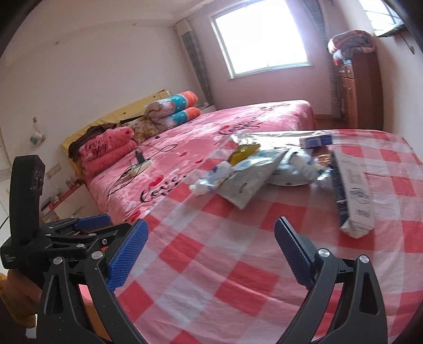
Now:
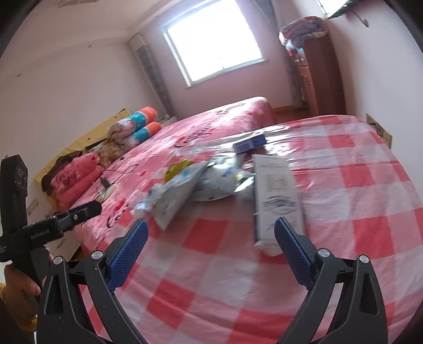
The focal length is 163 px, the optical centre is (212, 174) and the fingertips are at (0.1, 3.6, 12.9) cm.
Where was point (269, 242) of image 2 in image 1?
[356, 225]
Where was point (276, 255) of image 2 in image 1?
[359, 237]
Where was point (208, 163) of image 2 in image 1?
[287, 149]
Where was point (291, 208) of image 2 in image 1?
[367, 200]
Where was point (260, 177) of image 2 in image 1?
[344, 170]
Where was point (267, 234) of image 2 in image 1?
[355, 217]
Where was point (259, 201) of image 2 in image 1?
[346, 189]
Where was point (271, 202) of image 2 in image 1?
[354, 192]
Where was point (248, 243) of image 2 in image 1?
[328, 228]
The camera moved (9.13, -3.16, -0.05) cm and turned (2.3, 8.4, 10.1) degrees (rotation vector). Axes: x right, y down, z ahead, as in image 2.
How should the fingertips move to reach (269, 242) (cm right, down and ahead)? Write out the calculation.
In image 1: (356, 225)
Lens distortion: too large to triangulate
Estimated depth ≈ 14.2 cm
Right of the camera ≈ 5.5 cm
Down from the camera ≈ 6.6 cm
Offset = (right, down, depth) - fingertips = (5.5, 6.6, 14.2) - (0.1, 3.6, 12.9) = (5.4, 3.0, 1.3) cm
If I closed now, would that point be between the fingertips? no
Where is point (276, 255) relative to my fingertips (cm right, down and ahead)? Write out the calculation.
In image 1: (359, 237)
Lens distortion: too large to triangulate
Estimated depth ≈ 14.0 cm
Right of the camera ≈ 6.3 cm
Down from the camera ≈ 8.0 cm
Offset = (right, down, depth) - fingertips = (6.3, 8.0, 14.0) - (0.1, 3.6, 12.9) = (6.2, 4.4, 1.1) cm
If I closed now, would that point be between the fingertips? no
